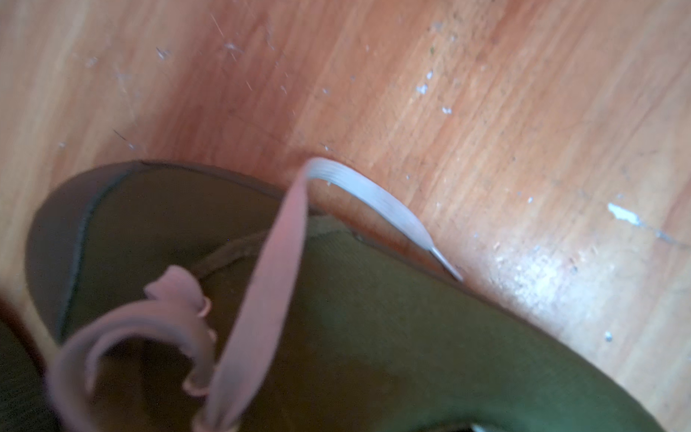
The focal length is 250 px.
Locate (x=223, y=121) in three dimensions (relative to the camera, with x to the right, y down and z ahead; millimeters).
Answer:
(-65, -47, 133)

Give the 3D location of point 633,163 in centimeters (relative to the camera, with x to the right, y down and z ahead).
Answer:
(11.6, -2.0, 9.8)

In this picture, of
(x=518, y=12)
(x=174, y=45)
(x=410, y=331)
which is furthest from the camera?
(x=174, y=45)

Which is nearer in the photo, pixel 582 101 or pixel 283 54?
pixel 582 101

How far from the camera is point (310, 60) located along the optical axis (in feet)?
0.40

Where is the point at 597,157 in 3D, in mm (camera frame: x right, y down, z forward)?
(104, -23, 100)

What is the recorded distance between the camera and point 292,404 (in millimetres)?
74

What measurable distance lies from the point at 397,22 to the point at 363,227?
0.296 ft

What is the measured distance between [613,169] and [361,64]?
0.12 m

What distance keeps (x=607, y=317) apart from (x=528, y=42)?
0.372 ft

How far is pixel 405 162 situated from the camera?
11.5 centimetres

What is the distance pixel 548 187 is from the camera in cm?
10.4

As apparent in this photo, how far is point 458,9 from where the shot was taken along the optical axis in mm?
106

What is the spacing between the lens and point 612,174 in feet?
0.33

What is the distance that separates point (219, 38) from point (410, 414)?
0.17 m

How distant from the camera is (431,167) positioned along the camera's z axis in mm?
113

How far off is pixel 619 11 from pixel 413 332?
143mm

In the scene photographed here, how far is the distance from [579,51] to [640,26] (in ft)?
0.07

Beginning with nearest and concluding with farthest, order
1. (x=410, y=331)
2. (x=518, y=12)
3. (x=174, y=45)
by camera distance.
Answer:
(x=410, y=331) < (x=518, y=12) < (x=174, y=45)

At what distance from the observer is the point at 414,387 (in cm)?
7.1

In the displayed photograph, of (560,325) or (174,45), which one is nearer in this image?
(560,325)

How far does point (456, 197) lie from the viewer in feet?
0.37

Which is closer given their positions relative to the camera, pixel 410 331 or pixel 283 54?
pixel 410 331
